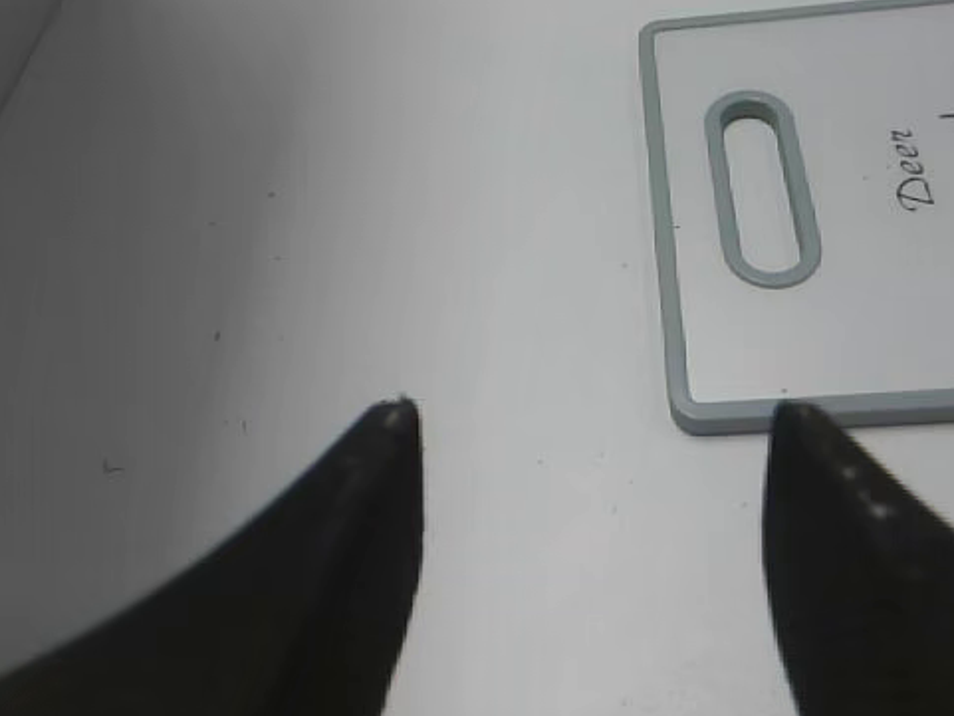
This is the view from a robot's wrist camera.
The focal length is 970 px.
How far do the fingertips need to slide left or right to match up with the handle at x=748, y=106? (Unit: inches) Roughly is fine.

3 to the right

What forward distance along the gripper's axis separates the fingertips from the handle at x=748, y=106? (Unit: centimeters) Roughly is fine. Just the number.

34

